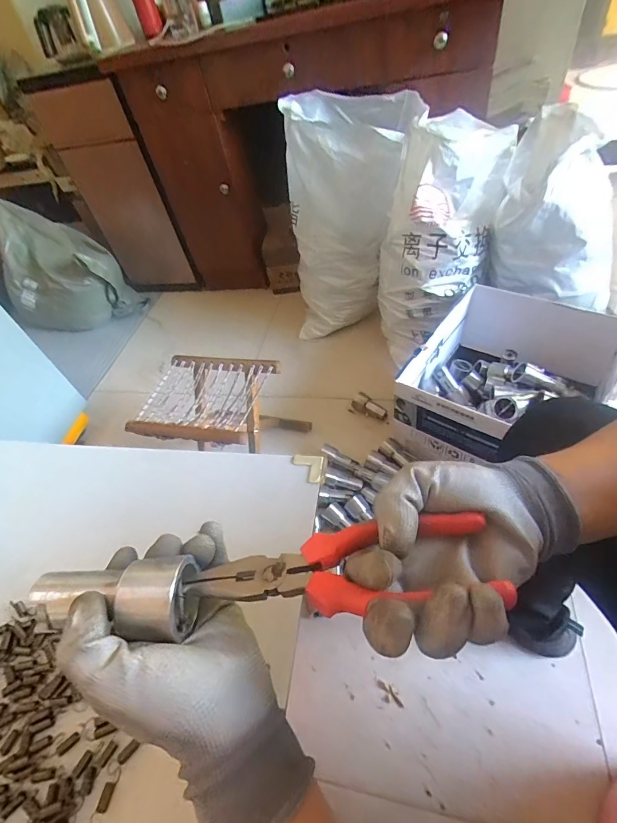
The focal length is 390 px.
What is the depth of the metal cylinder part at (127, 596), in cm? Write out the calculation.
Edges: (27, 599), (184, 599)
Actual span ≈ 10.0 cm
Span in pixels = 184 - 27 = 157 px
Depth = focal length * actual span / span in pixels = 390 * 10.0 / 157 = 24.8 cm
